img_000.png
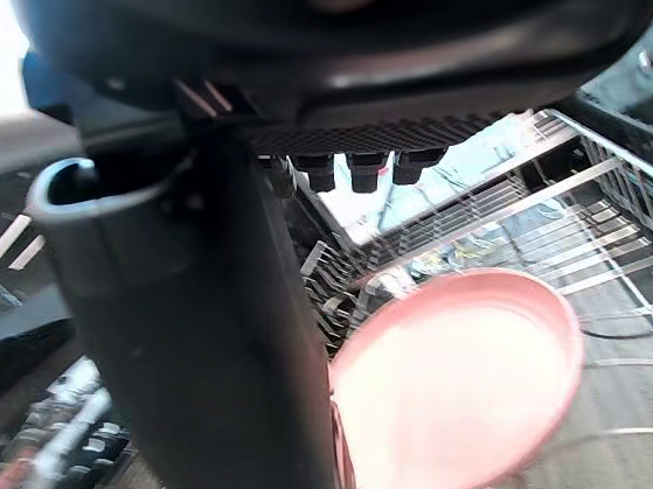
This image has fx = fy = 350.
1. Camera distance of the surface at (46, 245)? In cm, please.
~4.8 centimeters
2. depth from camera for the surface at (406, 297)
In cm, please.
~34.5 centimeters
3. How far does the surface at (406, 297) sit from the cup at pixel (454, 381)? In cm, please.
~9.7 centimeters
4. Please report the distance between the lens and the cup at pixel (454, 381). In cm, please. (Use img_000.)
~26.6 centimeters
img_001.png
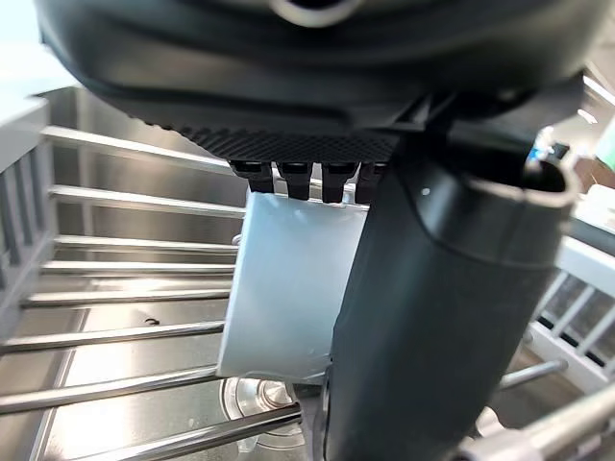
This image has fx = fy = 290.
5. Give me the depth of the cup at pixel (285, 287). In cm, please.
~11.4 centimeters
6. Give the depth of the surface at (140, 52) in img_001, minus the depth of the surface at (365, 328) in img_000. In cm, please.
-31.7 centimeters
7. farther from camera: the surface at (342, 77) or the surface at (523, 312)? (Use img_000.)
the surface at (523, 312)
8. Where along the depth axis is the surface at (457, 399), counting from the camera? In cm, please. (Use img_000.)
~25.4 centimeters
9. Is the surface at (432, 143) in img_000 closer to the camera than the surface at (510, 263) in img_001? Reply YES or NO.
NO
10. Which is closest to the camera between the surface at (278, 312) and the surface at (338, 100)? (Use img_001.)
the surface at (338, 100)
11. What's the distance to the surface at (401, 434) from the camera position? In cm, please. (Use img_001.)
~6.2 centimeters
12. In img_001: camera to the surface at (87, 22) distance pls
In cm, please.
~3.9 centimeters
